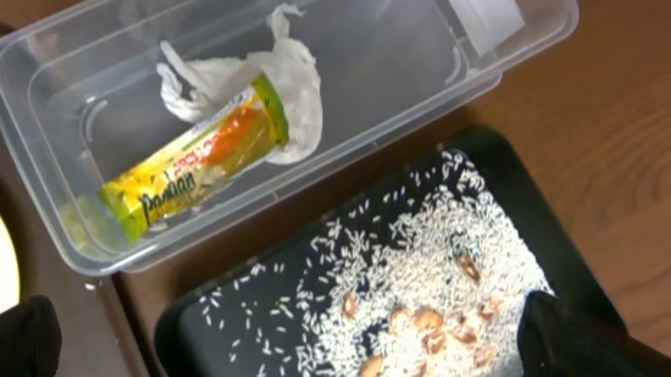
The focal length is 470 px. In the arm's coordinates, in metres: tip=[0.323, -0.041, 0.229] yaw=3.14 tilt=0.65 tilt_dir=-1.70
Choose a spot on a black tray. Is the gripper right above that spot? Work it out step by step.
Black tray: pixel (192, 351)
Going straight down, the gripper lands at: (249, 287)
Error right in the picture ~ -0.038 m
Error up in the picture ~ -0.043 m
Picture right, in the arm's axes = (cos(yaw), sin(yaw)) = (cos(3.14), sin(3.14)) = (-1.000, 0.002)
Picture up, in the arm's axes = (-sin(yaw), cos(yaw)) = (-0.002, -1.000)
Move = error right * picture right + error up * picture up = -0.038 * (-1.000, 0.002) + (-0.043) * (-0.002, -1.000) = (0.038, 0.043) m
Target = tip + move = (0.323, -0.041) + (0.038, 0.043) = (0.361, 0.002) m
Length of the move = sqrt(0.038**2 + 0.043**2) = 0.057 m
Lined up (within 0.02 m)? 0.057 >= 0.02, so no
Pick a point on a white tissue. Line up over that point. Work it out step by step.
White tissue: pixel (285, 64)
Going straight down, the gripper lands at: (249, 287)
Error right in the picture ~ 0.021 m
Error up in the picture ~ 0.150 m
Picture right, in the arm's axes = (cos(yaw), sin(yaw)) = (cos(3.14), sin(3.14)) = (-1.000, 0.002)
Picture up, in the arm's axes = (-sin(yaw), cos(yaw)) = (-0.002, -1.000)
Move = error right * picture right + error up * picture up = 0.021 * (-1.000, 0.002) + 0.150 * (-0.002, -1.000) = (-0.021, -0.150) m
Target = tip + move = (0.323, -0.041) + (-0.021, -0.150) = (0.302, -0.191) m
Length of the move = sqrt((-0.021)**2 + (-0.150)**2) = 0.151 m
Already lined up (within 0.02 m)? 0.151 >= 0.02, so no
